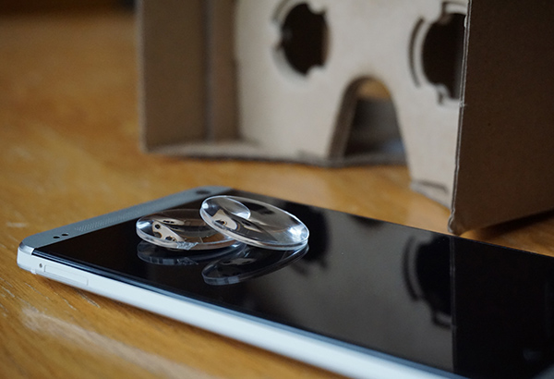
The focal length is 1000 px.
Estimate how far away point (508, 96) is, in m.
0.258
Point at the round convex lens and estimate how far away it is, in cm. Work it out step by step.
Location: (254, 223)
Edge pixels: (201, 207), (307, 238)
Size in pixels = √((307 - 201)² + (238 - 207)²) = 110 px
Physical size ≈ 2.5 cm
Distance from the camera = focal length · physical size / size in pixels = 1000 · 2.5 / 110 = 22.7 cm
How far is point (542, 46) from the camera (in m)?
0.261
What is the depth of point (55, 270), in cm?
22.2
